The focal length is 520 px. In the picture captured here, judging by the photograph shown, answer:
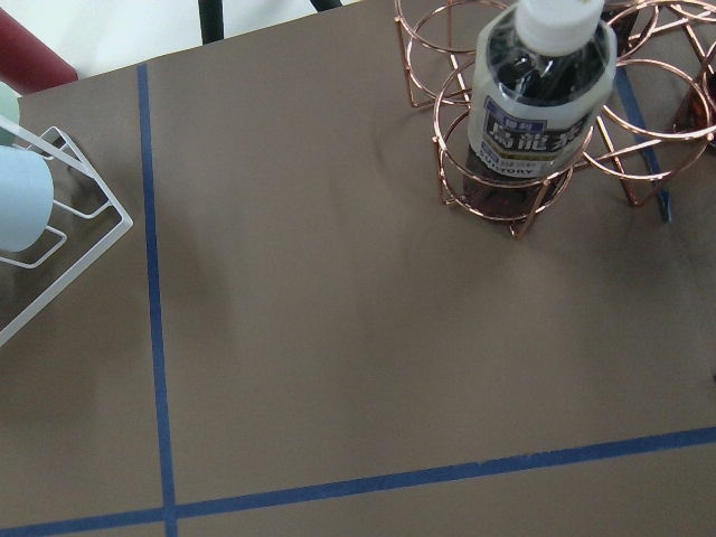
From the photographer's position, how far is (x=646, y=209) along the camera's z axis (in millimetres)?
376

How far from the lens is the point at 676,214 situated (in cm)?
37.1

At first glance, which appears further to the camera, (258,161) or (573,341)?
(258,161)

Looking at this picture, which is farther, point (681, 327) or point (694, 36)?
point (694, 36)

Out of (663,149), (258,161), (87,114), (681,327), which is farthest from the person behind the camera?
(87,114)

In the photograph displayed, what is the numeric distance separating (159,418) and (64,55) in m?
0.500

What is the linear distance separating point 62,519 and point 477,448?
12.97 inches

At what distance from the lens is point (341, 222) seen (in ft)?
1.374

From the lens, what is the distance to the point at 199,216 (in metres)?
0.444

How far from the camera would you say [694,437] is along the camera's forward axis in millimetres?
339

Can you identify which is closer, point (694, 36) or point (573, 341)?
point (573, 341)

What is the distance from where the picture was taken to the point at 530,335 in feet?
1.222

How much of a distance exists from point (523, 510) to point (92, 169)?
0.448m

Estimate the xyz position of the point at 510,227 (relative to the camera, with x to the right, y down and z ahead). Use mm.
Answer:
(114, -33, 389)

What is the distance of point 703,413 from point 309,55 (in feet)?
1.342

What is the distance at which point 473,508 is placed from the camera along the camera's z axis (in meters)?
0.357

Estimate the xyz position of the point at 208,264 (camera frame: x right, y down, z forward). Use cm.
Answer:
(-12.5, -0.6, 43.3)

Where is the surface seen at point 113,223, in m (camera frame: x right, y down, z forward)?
(-0.215, -0.043, 0.457)

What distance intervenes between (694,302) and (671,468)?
0.366 ft

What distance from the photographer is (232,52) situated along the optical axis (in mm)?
475

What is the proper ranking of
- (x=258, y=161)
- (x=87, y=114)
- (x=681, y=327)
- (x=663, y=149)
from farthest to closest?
(x=87, y=114), (x=258, y=161), (x=663, y=149), (x=681, y=327)

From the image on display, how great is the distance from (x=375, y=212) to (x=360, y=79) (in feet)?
0.392

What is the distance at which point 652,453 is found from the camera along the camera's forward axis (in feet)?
1.122
